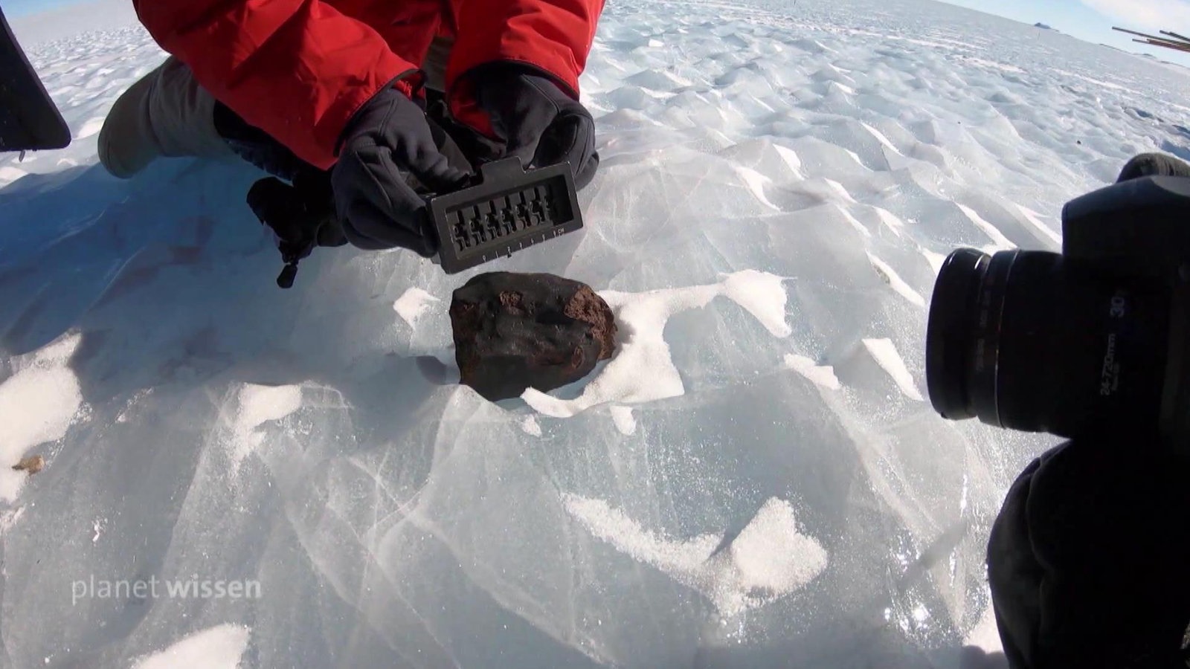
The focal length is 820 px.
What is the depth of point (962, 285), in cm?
41.9
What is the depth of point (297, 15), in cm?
60.9
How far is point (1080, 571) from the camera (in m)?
0.363
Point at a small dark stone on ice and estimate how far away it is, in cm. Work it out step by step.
Pixel: (527, 332)
Edges: (455, 336), (614, 328)
Apparent size = sqrt((614 - 455)**2 + (336 - 328)**2) = 159 px
Real size ~ 11.8 cm
Depth = focal length * real size / apparent size = 820 * 11.8 / 159 = 60.9 cm
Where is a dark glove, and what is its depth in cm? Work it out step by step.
Pixel: (390, 174)
Edges: (390, 88), (390, 247)
Apparent size = 247 - 88 = 159 px
Real size ~ 11.2 cm
Depth = focal length * real size / apparent size = 820 * 11.2 / 159 = 57.8 cm
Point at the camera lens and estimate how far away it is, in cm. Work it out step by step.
Pixel: (1045, 344)
Edges: (928, 325), (1164, 363)
Apparent size = sqrt((1164 - 928)**2 + (363 - 325)**2) = 239 px
Real size ~ 11.6 cm
Depth = focal length * real size / apparent size = 820 * 11.6 / 239 = 39.8 cm
